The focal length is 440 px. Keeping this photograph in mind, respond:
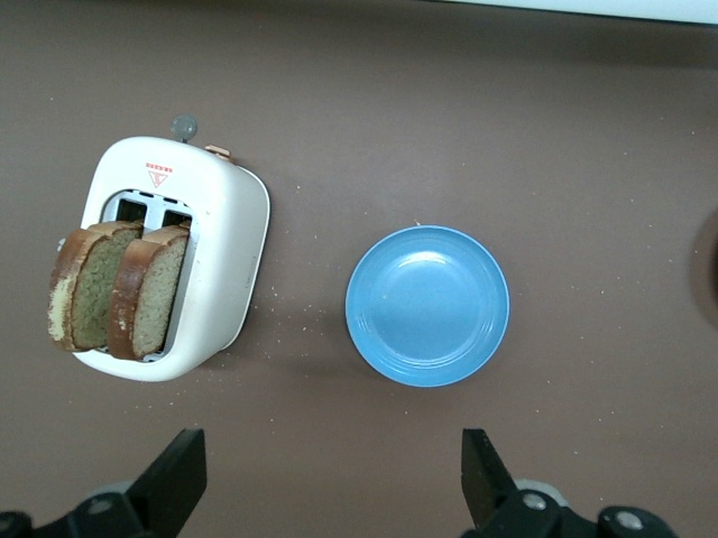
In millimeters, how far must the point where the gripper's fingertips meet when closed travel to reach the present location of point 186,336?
269

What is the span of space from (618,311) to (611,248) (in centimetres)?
8.1

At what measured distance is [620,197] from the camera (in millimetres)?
539

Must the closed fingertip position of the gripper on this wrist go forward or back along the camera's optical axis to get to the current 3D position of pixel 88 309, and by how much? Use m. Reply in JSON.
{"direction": "forward", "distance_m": 0.177}

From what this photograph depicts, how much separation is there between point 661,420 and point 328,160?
1.785ft

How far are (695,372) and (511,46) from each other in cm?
47.6

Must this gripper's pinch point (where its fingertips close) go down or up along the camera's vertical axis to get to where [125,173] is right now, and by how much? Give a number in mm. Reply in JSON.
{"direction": "up", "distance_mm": 151}

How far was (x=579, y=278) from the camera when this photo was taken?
0.55 meters

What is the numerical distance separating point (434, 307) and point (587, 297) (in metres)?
0.20

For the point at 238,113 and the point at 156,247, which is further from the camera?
the point at 238,113

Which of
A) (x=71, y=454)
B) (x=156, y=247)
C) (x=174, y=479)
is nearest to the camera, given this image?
(x=174, y=479)

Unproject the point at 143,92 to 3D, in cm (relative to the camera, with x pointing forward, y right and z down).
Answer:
(52.6, -26.9, -22.2)

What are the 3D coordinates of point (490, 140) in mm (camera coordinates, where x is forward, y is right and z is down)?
(534, 158, -165)

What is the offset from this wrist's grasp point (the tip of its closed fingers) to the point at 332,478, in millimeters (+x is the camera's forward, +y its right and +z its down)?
(400, -29, 204)

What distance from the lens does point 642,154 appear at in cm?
53.5

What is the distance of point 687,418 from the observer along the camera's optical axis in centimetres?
56.0

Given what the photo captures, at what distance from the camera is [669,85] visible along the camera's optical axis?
1.735 feet

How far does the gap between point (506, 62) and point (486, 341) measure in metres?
0.34

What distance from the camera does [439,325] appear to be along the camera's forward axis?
54.1 cm

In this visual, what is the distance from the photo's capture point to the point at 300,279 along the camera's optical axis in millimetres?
545

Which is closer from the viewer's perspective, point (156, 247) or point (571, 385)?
point (156, 247)

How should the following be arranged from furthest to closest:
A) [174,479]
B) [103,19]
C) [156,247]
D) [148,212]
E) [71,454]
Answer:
1. [71,454]
2. [103,19]
3. [148,212]
4. [156,247]
5. [174,479]

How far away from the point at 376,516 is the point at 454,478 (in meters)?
0.12

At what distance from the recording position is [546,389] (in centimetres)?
55.7

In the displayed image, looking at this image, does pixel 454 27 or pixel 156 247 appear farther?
pixel 454 27

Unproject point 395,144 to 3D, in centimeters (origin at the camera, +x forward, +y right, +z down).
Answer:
(53.3, 4.0, -16.0)

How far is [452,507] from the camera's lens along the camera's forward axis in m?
0.57
